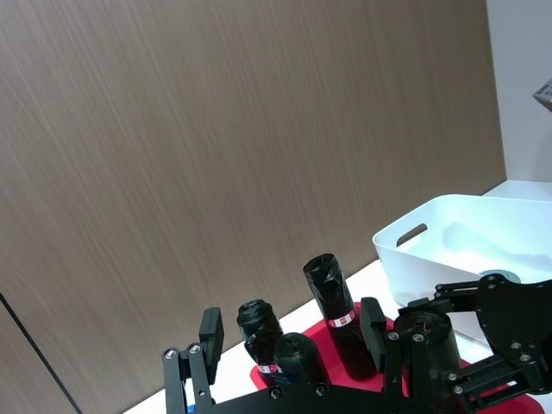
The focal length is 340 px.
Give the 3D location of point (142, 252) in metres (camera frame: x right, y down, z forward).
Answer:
(-0.196, 0.072, 0.494)

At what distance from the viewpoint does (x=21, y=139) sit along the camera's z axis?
41.4 centimetres

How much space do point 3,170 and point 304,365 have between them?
1.373 ft

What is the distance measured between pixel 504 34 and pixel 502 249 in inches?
18.60

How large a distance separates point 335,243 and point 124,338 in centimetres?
38.6

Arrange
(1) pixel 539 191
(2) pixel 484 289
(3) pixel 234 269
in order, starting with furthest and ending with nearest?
1. (1) pixel 539 191
2. (3) pixel 234 269
3. (2) pixel 484 289

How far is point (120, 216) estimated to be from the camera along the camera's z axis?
475 millimetres

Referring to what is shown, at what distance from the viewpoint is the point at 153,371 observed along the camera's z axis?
52.1cm

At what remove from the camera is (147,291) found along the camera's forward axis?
50.3cm

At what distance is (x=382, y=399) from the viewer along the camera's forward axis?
0.395 ft

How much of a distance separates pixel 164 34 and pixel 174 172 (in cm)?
19.2

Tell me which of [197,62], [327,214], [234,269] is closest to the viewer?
[197,62]

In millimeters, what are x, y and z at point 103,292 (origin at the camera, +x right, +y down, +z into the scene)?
(-245, 127, 477)

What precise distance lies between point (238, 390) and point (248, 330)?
18.6 cm

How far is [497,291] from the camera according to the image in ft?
0.804

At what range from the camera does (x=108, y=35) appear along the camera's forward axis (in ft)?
1.447

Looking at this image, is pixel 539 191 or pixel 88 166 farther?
pixel 539 191

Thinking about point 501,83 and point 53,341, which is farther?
point 501,83

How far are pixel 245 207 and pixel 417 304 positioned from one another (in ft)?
1.084

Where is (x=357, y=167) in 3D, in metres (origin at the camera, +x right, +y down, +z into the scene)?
(0.151, -0.066, 0.641)

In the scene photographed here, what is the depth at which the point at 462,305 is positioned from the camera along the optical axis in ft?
0.892

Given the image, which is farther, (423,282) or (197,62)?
(197,62)

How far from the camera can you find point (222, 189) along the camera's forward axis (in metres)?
0.534
